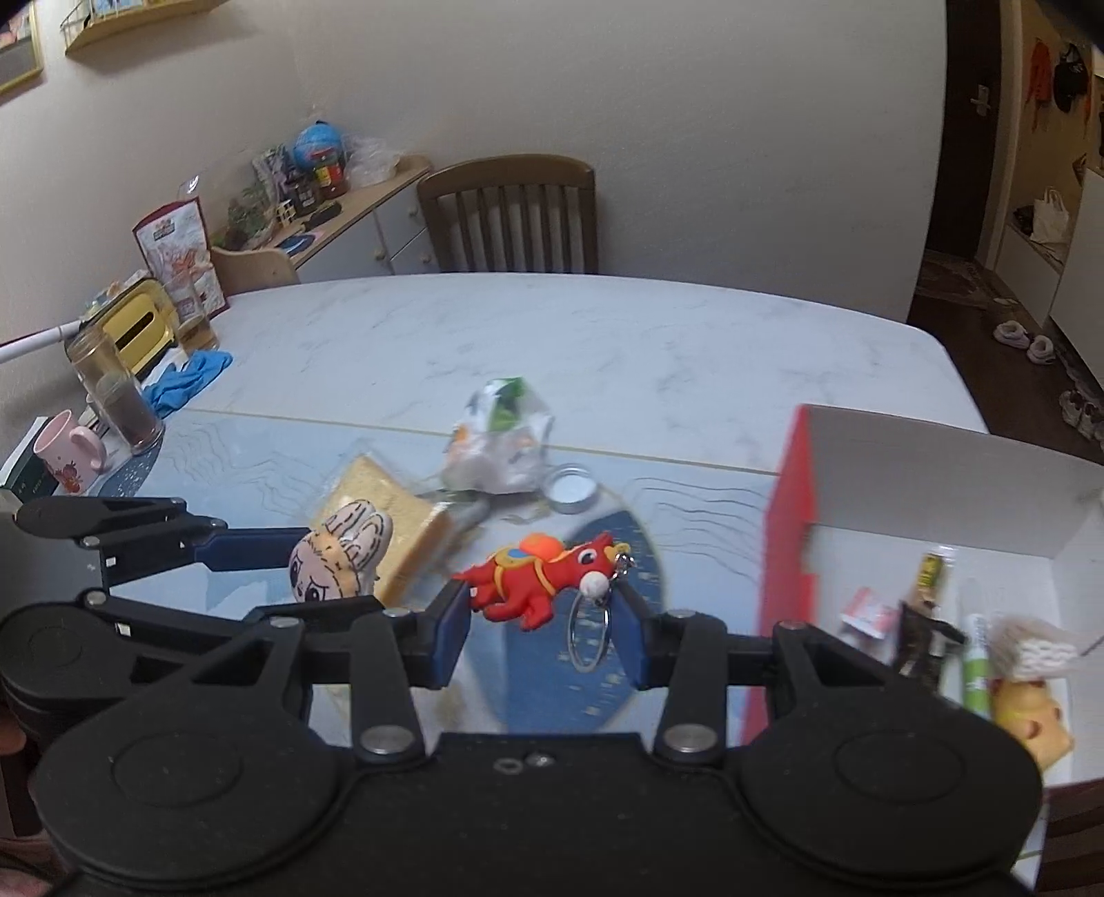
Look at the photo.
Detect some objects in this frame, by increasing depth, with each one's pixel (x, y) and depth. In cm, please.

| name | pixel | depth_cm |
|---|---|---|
| bread slice | [421, 527] | 32.5 |
| crumpled plastic bag | [497, 447] | 36.1 |
| blue cloth | [174, 388] | 56.7 |
| glass jar | [193, 330] | 63.6 |
| wooden chair | [238, 272] | 78.6 |
| glass jar | [303, 187] | 100.2 |
| glass jar | [329, 171] | 104.4 |
| crumpled plastic bag | [370, 162] | 105.9 |
| wooden chair | [521, 212] | 115.1 |

